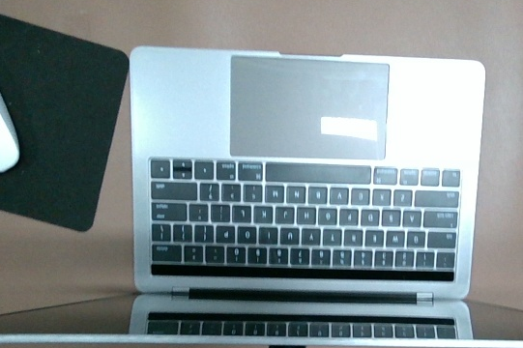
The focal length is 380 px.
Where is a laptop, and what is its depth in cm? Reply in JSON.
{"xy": [305, 184], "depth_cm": 33.1}
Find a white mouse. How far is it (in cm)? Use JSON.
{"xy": [9, 142], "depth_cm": 30.9}
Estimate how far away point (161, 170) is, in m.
0.324
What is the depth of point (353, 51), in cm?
32.4
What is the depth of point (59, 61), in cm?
31.7
